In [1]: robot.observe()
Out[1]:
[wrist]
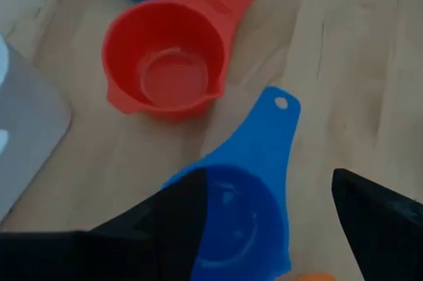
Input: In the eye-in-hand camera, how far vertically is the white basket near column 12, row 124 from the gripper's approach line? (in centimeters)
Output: up by 1.4
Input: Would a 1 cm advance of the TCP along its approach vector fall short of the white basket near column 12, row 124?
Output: yep
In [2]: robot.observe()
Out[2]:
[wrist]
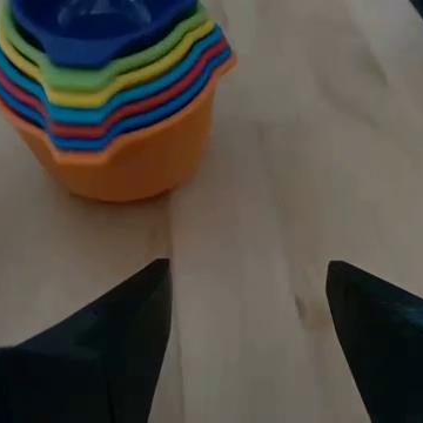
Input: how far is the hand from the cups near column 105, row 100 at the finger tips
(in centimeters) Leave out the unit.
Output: 7.3
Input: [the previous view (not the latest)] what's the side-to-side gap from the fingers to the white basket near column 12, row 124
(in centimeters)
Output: left by 12.8
